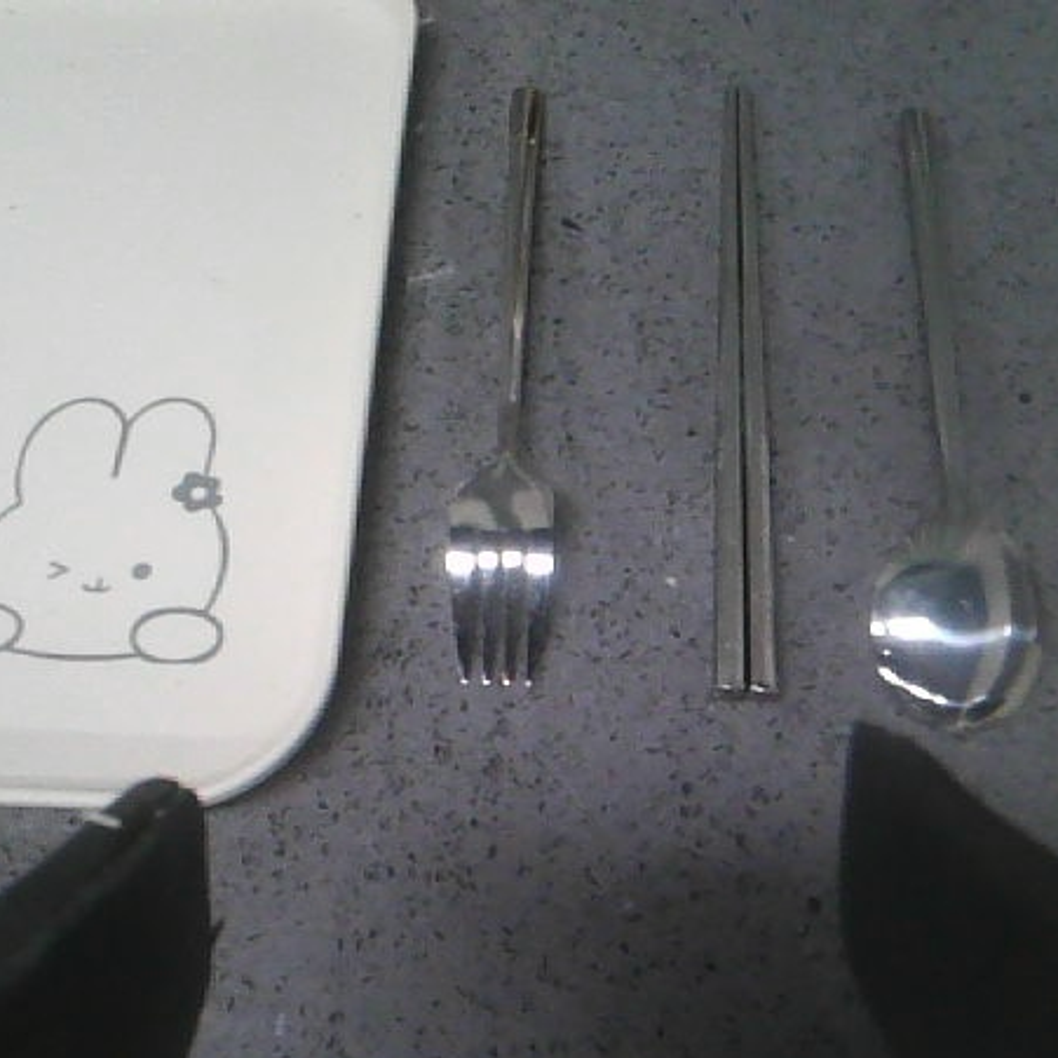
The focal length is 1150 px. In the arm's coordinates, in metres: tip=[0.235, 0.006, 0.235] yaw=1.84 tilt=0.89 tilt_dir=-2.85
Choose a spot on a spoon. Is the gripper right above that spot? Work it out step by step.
Spoon: at (955, 599)
Going straight down, the gripper lands at: (557, 1026)
Gap right in the picture: about 0.094 m
Gap up in the picture: about 0.087 m
Picture right, in the arm's axes = (cos(yaw), sin(yaw)) = (cos(1.84), sin(1.84)) = (-0.266, 0.964)
Picture up, in the arm's axes = (-sin(yaw), cos(yaw)) = (-0.964, -0.266)
Move = gap right * picture right + gap up * picture up = 0.094 * (-0.266, 0.964) + 0.087 * (-0.964, -0.266) = (-0.109, 0.067) m
Target = tip + move = (0.235, 0.006) + (-0.109, 0.067) = (0.126, 0.073) m
Distance to move = sqrt((-0.109)^2 + 0.067^2) = 0.128 m
Lined up (within 0.02 m)? 0.128 >= 0.02, so no
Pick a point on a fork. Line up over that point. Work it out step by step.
Fork: at (498, 561)
Going straight down, the gripper lands at: (557, 1026)
Gap right in the picture: about -0.010 m
Gap up in the picture: about 0.099 m
Picture right, in the arm's axes = (cos(yaw), sin(yaw)) = (cos(1.84), sin(1.84)) = (-0.266, 0.964)
Picture up, in the arm's axes = (-sin(yaw), cos(yaw)) = (-0.964, -0.266)
Move = gap right * picture right + gap up * picture up = -0.010 * (-0.266, 0.964) + 0.099 * (-0.964, -0.266) = (-0.093, -0.036) m
Target = tip + move = (0.235, 0.006) + (-0.093, -0.036) = (0.142, -0.030) m
Distance to move = sqrt((-0.093)^2 + (-0.036)^2) = 0.100 m
Lined up before moving (within 0.02 m)? 0.100 >= 0.02, so no
